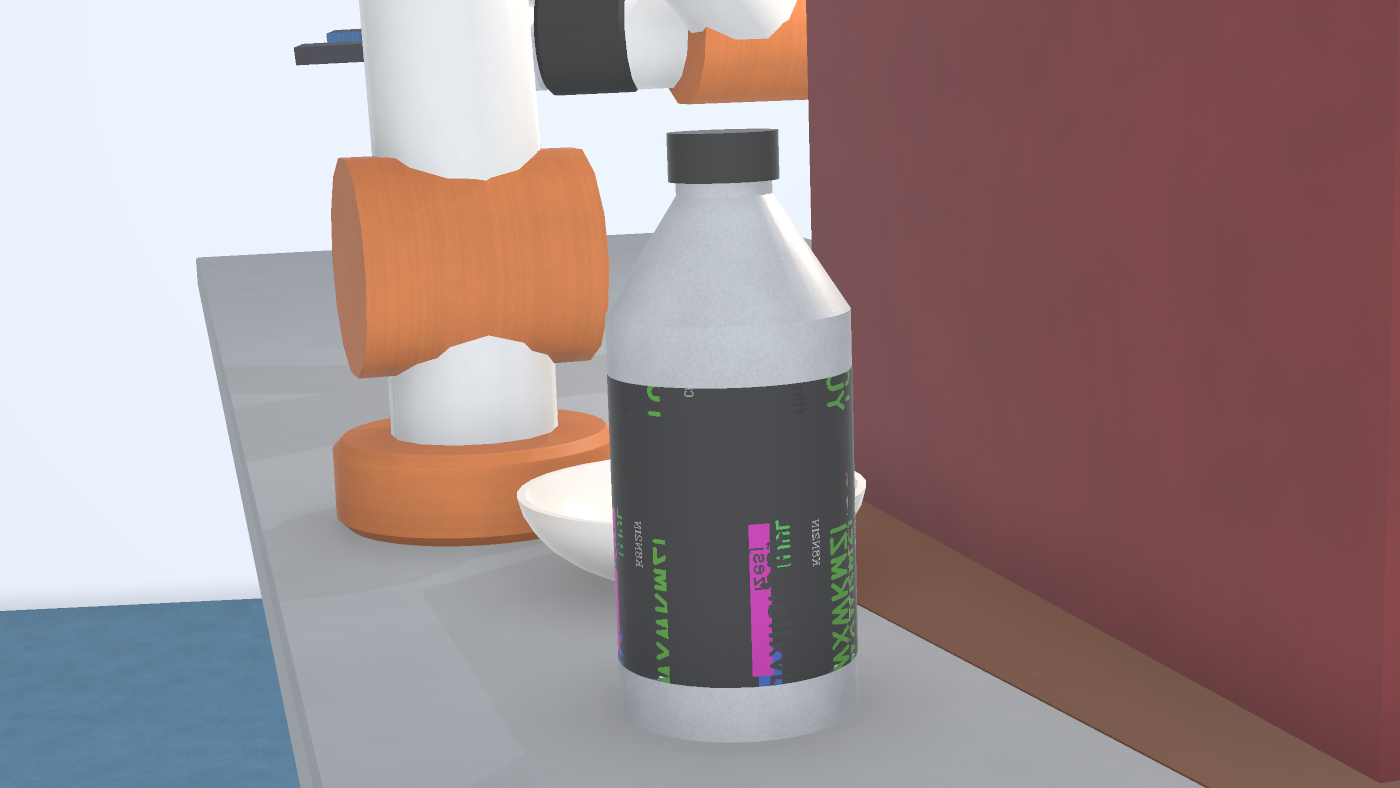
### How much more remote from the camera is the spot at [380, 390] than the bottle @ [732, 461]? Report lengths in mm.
617 mm

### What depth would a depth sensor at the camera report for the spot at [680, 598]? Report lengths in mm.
529 mm

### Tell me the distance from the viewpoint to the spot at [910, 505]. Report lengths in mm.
765 mm

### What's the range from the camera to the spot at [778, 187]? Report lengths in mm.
3712 mm

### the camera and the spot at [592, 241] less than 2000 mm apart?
yes

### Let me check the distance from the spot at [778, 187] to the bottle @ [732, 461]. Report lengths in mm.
3219 mm

